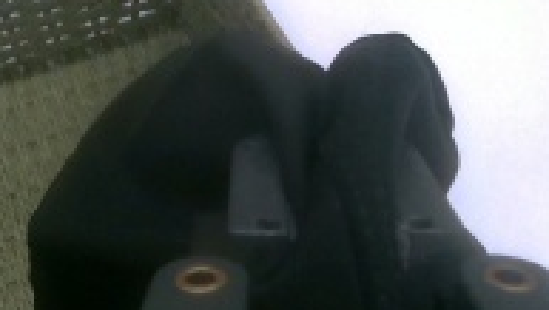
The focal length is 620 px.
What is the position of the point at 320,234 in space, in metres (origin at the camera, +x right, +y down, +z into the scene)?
(0.006, 0.011, 0.087)

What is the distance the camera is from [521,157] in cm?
40.9

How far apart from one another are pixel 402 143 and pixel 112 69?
1.087 ft

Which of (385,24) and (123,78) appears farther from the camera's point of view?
(385,24)

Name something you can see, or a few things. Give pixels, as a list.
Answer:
- fabric [223, 157]

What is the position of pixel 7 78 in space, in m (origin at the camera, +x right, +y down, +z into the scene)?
(-0.171, -0.049, 0.388)

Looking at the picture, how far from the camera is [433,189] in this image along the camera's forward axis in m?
0.095

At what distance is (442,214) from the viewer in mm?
90

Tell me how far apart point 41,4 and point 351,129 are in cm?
32.0

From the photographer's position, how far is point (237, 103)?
4.71 inches

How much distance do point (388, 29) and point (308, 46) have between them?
2.69 inches

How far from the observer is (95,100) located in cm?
38.8

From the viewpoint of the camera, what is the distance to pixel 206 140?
0.121m

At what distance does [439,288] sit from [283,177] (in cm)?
2.9

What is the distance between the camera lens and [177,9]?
1.371ft

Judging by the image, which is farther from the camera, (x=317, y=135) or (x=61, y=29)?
(x=61, y=29)

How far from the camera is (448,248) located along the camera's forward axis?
85mm

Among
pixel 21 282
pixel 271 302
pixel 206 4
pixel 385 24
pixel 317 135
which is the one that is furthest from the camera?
pixel 385 24
